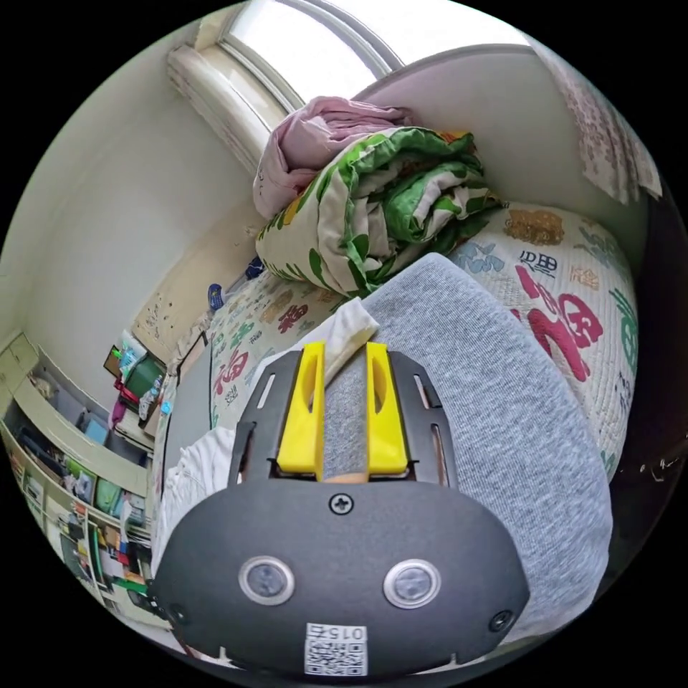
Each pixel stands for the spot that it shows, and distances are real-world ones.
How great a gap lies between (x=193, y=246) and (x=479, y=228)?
2627 millimetres

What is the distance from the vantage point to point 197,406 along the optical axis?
84.3cm

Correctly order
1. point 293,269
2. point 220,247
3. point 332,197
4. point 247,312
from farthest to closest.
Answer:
point 220,247, point 247,312, point 293,269, point 332,197

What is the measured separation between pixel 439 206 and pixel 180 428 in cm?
144.5

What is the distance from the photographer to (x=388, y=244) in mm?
476

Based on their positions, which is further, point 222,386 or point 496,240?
point 222,386

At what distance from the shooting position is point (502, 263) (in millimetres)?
383

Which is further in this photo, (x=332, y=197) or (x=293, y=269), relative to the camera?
(x=293, y=269)

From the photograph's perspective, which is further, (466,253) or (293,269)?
(293,269)

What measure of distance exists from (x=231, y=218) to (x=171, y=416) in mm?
2129

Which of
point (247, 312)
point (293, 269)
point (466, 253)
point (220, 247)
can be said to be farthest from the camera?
point (220, 247)

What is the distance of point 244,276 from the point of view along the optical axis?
6.721 ft

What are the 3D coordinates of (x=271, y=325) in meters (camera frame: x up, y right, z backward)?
(0.103, -0.317, -0.856)

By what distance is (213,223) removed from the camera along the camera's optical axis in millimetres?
1785

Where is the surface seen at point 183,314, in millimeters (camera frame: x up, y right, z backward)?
(413, -1913, -1950)

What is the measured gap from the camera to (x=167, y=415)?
119.1cm

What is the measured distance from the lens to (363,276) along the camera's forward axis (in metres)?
0.430

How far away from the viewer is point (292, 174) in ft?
1.511

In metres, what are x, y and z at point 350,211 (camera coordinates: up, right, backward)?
(0.277, 0.013, -0.357)

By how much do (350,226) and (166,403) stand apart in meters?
1.853

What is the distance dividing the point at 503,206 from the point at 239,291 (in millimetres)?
2065

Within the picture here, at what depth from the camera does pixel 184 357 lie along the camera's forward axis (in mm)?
1684

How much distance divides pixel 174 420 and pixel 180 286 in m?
1.672
